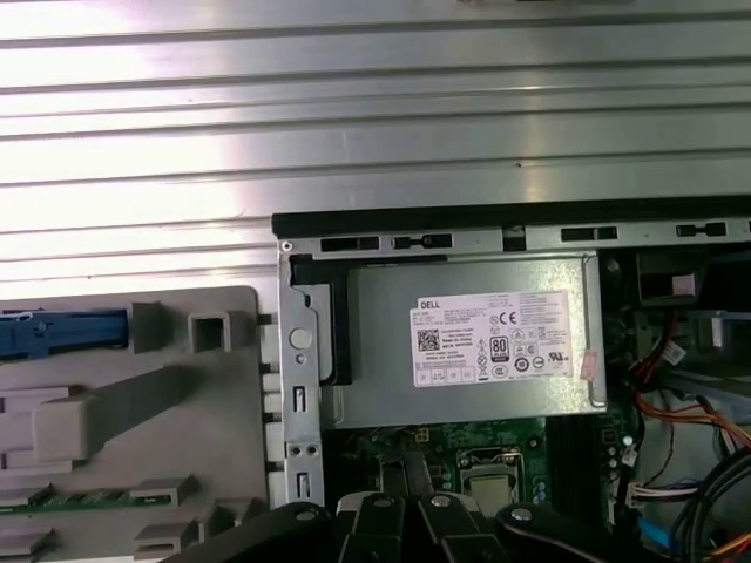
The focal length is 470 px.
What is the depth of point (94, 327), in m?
0.297
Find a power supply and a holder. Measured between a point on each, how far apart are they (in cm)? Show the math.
Power supply: pixel (468, 353), depth ≈ 22.2 cm
Holder: pixel (140, 399), depth ≈ 30.1 cm
Difference in the image plane ≈ 20.2 cm
Depth difference = 30.1 - 22.2 = 7.9 cm
Distance = √(difference in the image plane² + depth difference²) = √(20.2² + 7.9²) = 21.7 cm
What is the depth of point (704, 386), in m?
0.304
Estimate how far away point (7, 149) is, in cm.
37.8
